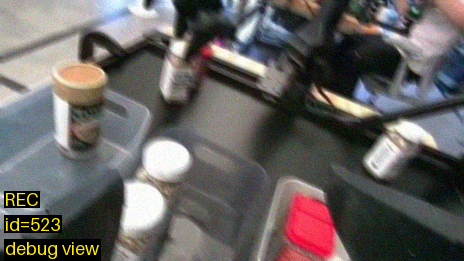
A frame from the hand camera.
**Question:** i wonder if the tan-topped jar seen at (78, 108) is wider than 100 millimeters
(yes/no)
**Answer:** No.

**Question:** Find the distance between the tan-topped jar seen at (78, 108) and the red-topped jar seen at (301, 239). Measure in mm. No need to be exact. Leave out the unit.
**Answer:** 287

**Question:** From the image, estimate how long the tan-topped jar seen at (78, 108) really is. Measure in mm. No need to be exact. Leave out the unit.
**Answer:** 124

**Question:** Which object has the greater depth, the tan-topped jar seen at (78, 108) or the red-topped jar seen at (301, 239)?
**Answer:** tan-topped jar

